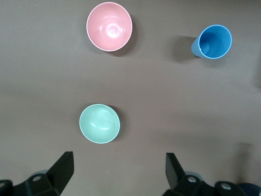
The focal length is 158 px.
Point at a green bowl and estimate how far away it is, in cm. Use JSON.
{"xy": [99, 123], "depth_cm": 56.3}
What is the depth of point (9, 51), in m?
0.545
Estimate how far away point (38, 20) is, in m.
0.519
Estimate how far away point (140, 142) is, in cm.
57.0
